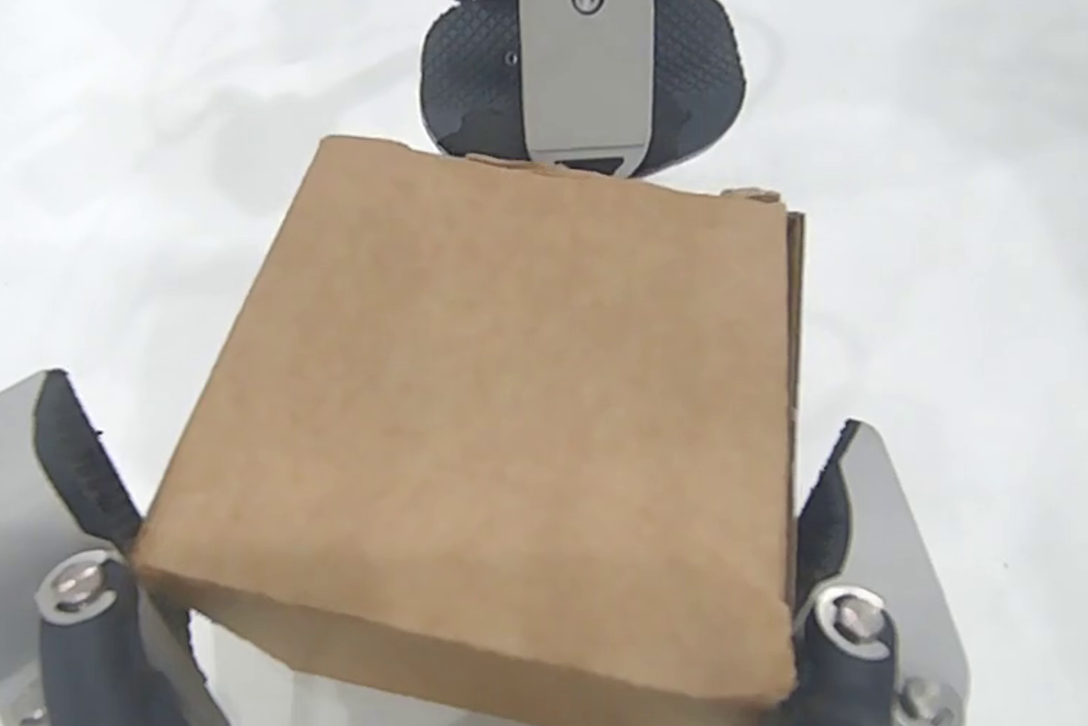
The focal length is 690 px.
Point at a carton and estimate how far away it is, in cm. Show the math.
Position in the image: (497, 445)
Edge pixels: (198, 401), (791, 484)
Apparent size = √((791 − 198)² + (484 − 401)²) = 599 px
Physical size ≈ 8.0 cm
Depth = focal length × physical size ÷ apparent size = 690 × 8.0 ÷ 599 = 9.2 cm
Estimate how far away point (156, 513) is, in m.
0.087
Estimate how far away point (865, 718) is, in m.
0.072
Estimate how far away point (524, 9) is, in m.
0.105
